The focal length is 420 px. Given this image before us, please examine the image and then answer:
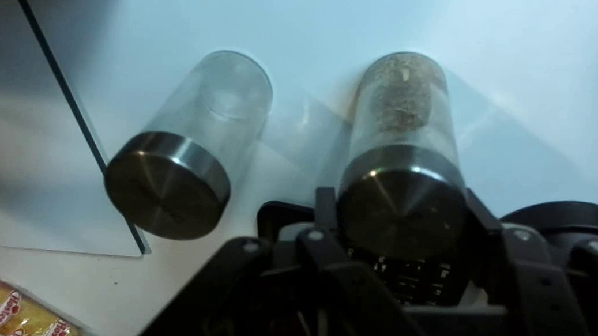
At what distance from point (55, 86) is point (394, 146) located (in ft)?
0.663

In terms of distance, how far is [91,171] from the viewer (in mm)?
283

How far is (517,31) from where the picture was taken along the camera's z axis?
183mm

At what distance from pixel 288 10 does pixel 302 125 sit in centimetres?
6.3

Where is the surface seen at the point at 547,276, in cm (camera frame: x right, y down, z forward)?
(5.9, 2.5, 9.8)

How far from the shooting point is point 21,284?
15.74 inches

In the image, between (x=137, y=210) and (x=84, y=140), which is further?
(x=84, y=140)

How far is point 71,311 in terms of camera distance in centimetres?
42.1

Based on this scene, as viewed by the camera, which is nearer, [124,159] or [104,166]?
[124,159]

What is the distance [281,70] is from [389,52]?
0.054 meters

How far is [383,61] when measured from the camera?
0.196 meters

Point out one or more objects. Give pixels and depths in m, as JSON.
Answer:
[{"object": "steel lid", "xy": [403, 211], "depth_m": 0.138}, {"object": "wrapped cake", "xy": [21, 318], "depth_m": 0.402}, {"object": "bottle", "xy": [403, 99], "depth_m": 0.167}, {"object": "black keypad", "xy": [407, 282], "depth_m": 0.264}, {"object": "white table", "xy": [299, 15], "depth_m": 0.197}, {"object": "black-edged white panel", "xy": [28, 164], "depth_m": 0.289}]

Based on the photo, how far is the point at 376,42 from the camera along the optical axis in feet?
0.648

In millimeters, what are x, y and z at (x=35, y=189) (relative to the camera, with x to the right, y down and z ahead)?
(-185, 15, 304)

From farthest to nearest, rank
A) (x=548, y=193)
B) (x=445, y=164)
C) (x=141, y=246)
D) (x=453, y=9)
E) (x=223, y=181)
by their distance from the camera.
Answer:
(x=141, y=246)
(x=548, y=193)
(x=453, y=9)
(x=223, y=181)
(x=445, y=164)

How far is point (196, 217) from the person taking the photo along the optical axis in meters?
0.161

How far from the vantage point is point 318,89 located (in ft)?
0.717
